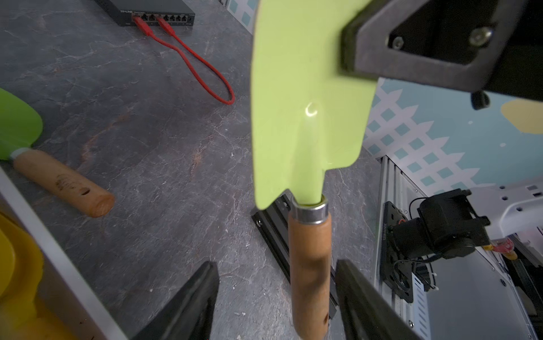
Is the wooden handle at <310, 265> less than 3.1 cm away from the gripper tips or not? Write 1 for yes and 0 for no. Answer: 1
